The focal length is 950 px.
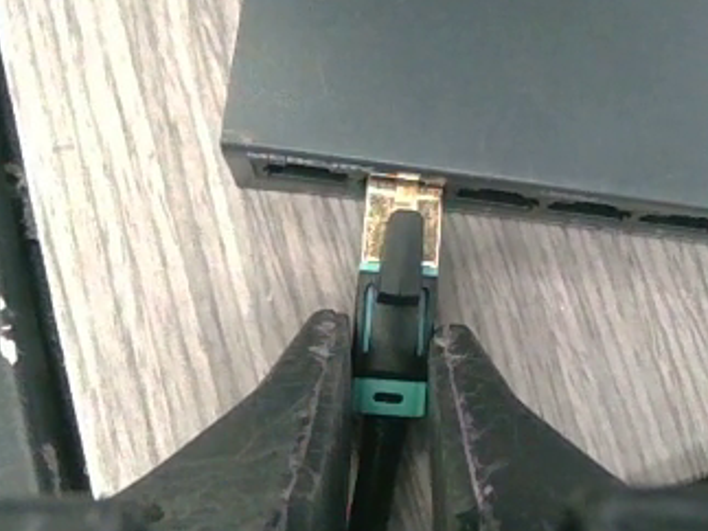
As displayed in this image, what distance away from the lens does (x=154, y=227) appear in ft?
0.509

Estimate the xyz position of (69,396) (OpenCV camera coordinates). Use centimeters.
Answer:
(-4.4, 2.0, 15.2)

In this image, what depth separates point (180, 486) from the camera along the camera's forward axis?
8.4cm

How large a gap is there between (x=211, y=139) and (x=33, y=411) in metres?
0.051

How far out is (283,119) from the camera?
13.2 centimetres

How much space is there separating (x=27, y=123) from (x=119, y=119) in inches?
0.58

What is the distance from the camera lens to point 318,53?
0.437 ft

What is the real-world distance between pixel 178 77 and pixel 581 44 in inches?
2.63

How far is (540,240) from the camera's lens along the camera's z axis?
0.156 m

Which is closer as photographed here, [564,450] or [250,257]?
[564,450]

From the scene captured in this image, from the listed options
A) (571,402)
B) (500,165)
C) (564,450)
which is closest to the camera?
(564,450)

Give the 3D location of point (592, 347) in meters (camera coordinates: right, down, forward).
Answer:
(0.039, 0.013, 0.153)

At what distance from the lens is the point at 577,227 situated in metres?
0.156

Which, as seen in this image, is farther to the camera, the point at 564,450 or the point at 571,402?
the point at 571,402

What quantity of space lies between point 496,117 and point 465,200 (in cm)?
2.0

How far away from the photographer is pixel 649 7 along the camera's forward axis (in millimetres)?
135

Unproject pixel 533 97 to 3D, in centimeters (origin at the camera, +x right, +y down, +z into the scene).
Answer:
(2.6, -2.4, 13.3)

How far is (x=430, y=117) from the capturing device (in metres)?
0.132

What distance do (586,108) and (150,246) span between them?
0.235 feet

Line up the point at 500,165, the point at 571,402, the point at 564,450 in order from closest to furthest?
1. the point at 564,450
2. the point at 500,165
3. the point at 571,402

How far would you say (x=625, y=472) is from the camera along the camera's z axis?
15.0 cm

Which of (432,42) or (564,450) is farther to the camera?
(432,42)

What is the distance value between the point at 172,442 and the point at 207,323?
0.019m
